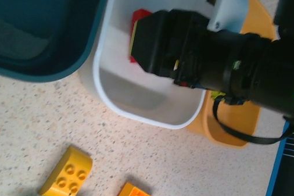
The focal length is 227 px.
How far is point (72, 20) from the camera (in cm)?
23.3
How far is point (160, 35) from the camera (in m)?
0.21
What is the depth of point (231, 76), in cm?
18.9
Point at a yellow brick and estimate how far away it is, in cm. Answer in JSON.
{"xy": [66, 175], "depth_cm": 24.9}
